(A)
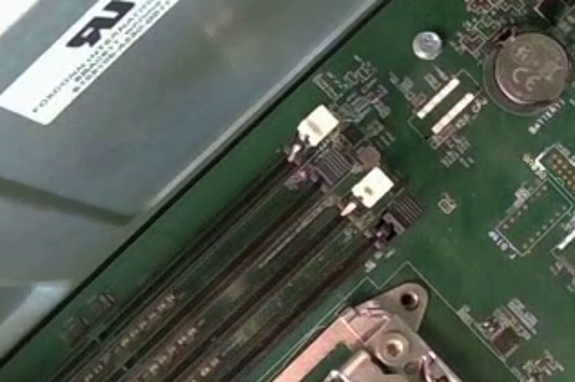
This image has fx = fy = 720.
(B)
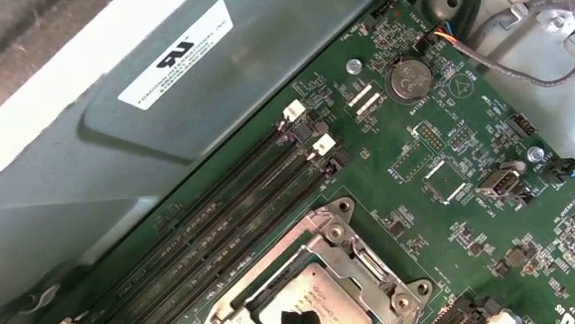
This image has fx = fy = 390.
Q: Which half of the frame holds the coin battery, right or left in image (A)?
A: right
